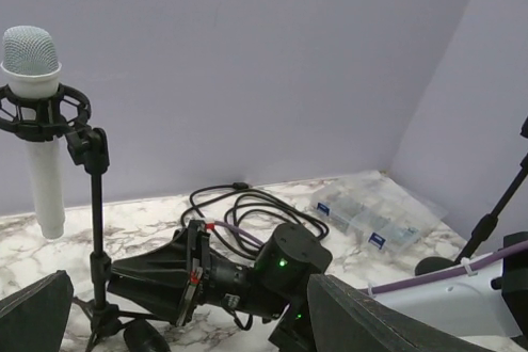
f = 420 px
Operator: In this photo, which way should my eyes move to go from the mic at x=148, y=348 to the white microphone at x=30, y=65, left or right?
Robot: left
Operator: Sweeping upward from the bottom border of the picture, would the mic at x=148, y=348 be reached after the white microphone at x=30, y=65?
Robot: no
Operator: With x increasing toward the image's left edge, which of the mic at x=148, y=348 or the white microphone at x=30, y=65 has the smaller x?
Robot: the mic
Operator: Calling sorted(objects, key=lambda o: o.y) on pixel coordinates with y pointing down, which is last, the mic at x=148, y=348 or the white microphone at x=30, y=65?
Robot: the mic
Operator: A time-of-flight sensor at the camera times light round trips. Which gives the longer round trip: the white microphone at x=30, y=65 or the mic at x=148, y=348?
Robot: the mic
